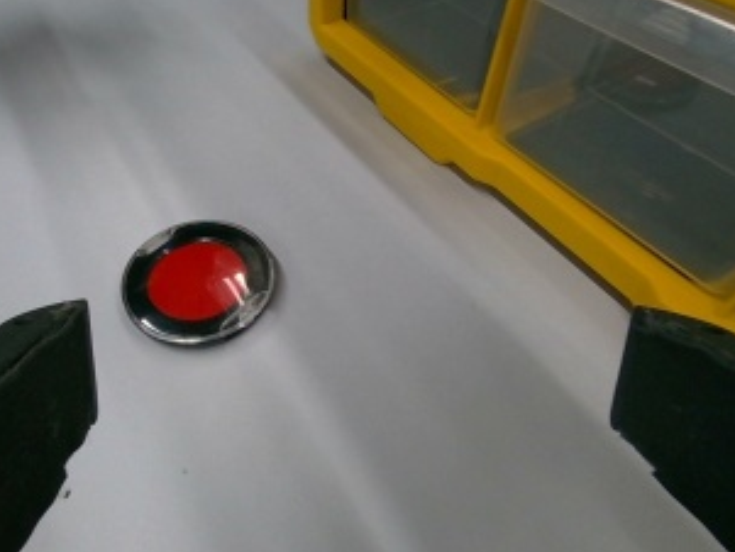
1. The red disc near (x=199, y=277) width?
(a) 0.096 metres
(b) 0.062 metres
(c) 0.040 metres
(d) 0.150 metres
(c)
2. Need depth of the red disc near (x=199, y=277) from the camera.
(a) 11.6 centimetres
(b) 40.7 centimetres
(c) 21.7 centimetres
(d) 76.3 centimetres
(c)
